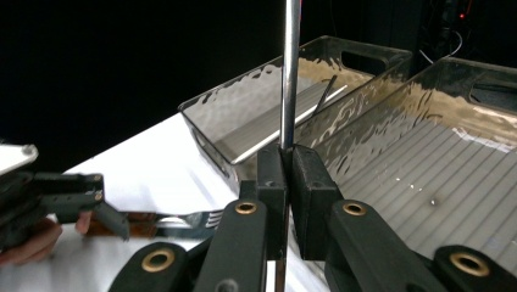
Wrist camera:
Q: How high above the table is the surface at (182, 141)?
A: 0.0 inches
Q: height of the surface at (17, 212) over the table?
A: 3.8 inches
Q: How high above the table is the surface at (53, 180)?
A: 3.8 inches
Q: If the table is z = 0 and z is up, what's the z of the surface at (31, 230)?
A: 2.1 inches
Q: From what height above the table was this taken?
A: 9.0 inches
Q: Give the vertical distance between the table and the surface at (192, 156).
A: 0.0 inches
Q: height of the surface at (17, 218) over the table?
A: 3.6 inches
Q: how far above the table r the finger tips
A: 6.0 inches
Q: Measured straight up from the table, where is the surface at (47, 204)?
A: 3.5 inches
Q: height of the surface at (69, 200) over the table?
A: 3.2 inches
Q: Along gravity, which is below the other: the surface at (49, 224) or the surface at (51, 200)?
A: the surface at (49, 224)
